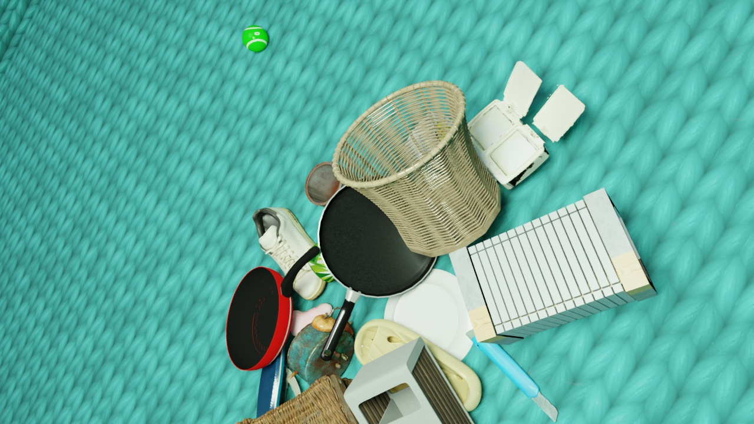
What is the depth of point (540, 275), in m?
0.758
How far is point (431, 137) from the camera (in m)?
0.987
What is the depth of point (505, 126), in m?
0.880
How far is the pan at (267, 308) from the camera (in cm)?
106.9
